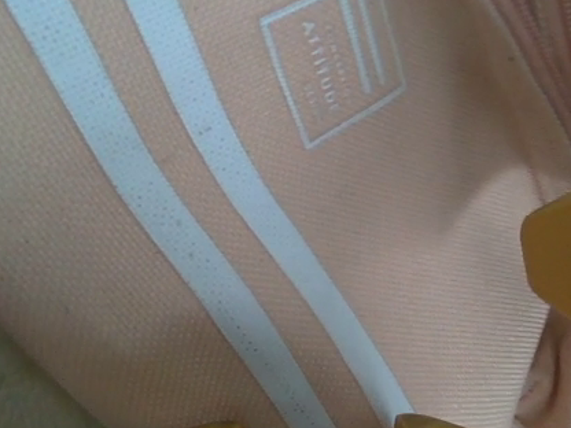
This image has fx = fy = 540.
Input: What's the range from the camera to the spot at 221,371, in centimeters?
Output: ~9.1 cm
Input: Estimate how far from the lens the white outlined square label near 331,56 is. Answer in centimeters.
Output: ~9.8 cm
Input: Please report the distance between the lens and the pencil case near 122,166. Answer in centimeters.
Output: ~8.1 cm
